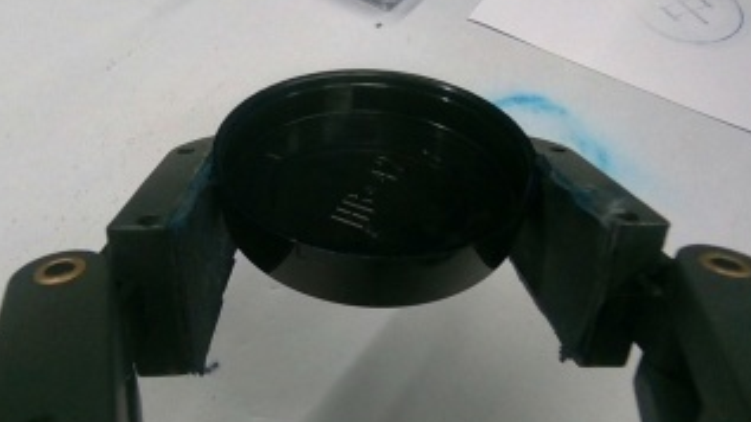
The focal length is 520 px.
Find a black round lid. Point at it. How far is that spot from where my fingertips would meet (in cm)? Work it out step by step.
Where the fingertips would meet: at (364, 186), depth ≈ 10.8 cm
Black round lid: at (373, 181), depth ≈ 11.4 cm
Ahead = object depth − fingertip depth = 11.4 − 10.8 = 0.6 cm
Right of the fingertips ≈ 0.2 cm
Down from the fingertips ≈ -0.1 cm
Total distance = √(ahead² + right² + down²) = √(0.6² + 0.2² + (-0.1)²) = 0.6 cm
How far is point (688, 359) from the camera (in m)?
0.067
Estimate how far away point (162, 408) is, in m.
0.137
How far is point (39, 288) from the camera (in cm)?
6.9
